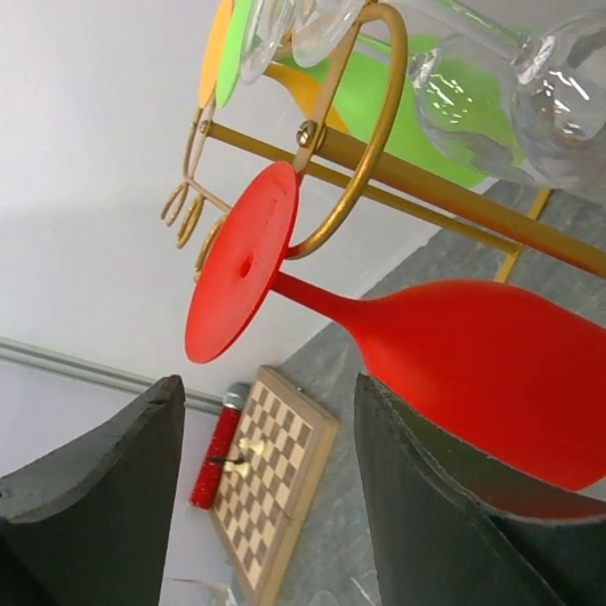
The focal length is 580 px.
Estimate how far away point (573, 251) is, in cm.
22.9
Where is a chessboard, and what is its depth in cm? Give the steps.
Pixel: (285, 432)
Edges: (236, 573), (300, 392)
Span in pixels = sqrt((300 - 236)^2 + (573 - 392)^2) = 192 px
Actual span: about 28.8 cm
Distance from the camera = focal length * actual span / span in pixels = 580 * 28.8 / 192 = 87.0 cm
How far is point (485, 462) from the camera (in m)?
0.09
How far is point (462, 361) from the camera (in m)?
0.21
